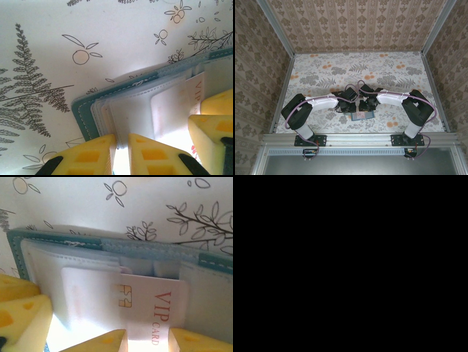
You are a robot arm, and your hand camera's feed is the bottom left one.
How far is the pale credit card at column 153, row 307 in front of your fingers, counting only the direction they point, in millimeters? The gripper's remaining advance to be level with the pale credit card at column 153, row 307 is 6mm.
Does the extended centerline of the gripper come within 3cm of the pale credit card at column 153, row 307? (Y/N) Y
